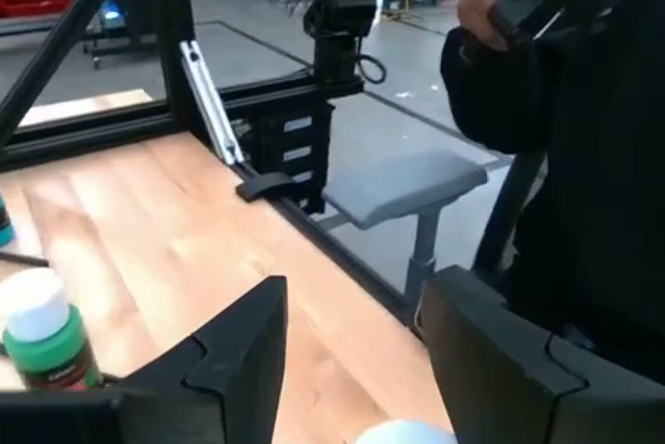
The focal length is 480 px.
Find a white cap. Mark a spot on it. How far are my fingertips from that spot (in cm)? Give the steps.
Where the fingertips would meet: pixel (358, 302), depth ≈ 11.0 cm
White cap: pixel (31, 302), depth ≈ 21.1 cm
Ahead = object depth - fingertip depth = 21.1 - 11.0 = 10.1 cm
Right of the fingertips ≈ -13.5 cm
Down from the fingertips ≈ 1.8 cm
Straight-line distance = √(ahead² + right² + down²) = √(10.1² + (-13.5)² + 1.8²) = 17.0 cm
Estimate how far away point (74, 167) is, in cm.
51.6
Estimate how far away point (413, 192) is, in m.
0.592
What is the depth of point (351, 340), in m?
0.324
